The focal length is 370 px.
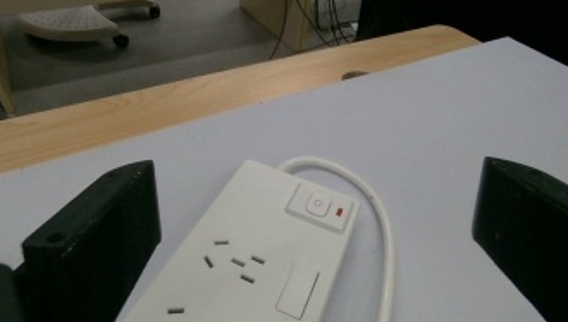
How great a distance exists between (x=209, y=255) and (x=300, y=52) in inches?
61.43

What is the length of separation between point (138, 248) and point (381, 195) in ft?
0.741

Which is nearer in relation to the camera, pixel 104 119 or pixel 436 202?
pixel 436 202

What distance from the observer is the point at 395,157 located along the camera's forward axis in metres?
0.318

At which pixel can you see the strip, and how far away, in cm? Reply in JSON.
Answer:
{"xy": [255, 266], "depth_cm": 20.4}

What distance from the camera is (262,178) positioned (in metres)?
0.251

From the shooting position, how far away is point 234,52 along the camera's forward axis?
5.505 feet

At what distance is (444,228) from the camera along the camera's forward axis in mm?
268

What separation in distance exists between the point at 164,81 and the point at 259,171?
1.331m

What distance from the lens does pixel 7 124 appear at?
330 millimetres

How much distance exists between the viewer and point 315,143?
1.050 feet

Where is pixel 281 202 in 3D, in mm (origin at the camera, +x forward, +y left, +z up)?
(238, 2, -26)

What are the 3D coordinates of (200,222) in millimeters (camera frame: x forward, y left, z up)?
(221, 50, -37)

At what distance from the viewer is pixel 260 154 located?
304mm

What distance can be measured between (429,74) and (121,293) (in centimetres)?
41.7

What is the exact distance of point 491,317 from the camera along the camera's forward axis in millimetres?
222

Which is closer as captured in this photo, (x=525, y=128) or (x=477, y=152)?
(x=477, y=152)

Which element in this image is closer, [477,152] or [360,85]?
[477,152]
